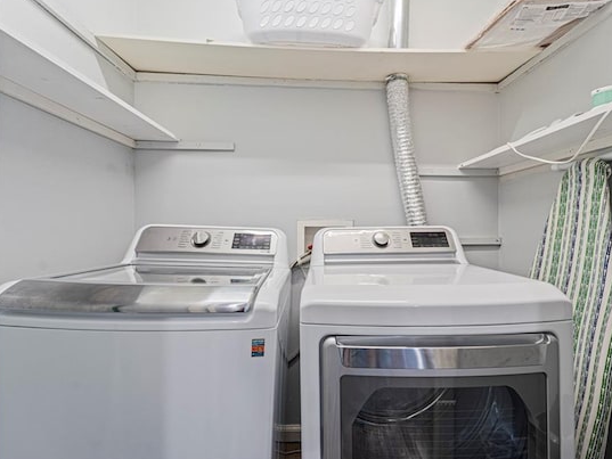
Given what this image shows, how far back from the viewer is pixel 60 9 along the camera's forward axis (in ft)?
4.07

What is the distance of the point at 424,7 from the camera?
1.86 meters

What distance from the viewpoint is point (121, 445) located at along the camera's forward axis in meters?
0.84

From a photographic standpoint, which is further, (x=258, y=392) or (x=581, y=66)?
(x=581, y=66)

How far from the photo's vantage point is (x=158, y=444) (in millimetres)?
833

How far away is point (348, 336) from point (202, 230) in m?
0.94

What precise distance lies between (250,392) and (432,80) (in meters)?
1.66

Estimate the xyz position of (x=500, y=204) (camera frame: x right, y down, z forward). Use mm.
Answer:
(1029, -132, 1861)

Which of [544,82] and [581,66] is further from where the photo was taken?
[544,82]

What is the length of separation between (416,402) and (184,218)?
4.66ft

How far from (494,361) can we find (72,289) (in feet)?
3.23

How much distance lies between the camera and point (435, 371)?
0.80 metres

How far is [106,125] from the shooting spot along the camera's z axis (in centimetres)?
154

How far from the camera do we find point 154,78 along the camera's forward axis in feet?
5.97

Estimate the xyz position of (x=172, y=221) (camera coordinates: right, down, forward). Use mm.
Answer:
(-667, -41, 1859)

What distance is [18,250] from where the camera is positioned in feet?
3.65

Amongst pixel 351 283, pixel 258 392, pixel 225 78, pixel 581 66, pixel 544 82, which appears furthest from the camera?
pixel 225 78

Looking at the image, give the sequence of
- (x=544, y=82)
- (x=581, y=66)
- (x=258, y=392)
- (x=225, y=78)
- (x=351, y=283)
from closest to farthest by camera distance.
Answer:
(x=258, y=392), (x=351, y=283), (x=581, y=66), (x=544, y=82), (x=225, y=78)

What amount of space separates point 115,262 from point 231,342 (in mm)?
1109

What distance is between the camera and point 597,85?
1.16 metres

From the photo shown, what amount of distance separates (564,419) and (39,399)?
3.93 feet

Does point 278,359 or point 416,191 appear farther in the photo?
point 416,191

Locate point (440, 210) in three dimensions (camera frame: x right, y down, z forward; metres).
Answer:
(0.71, -0.10, 1.87)
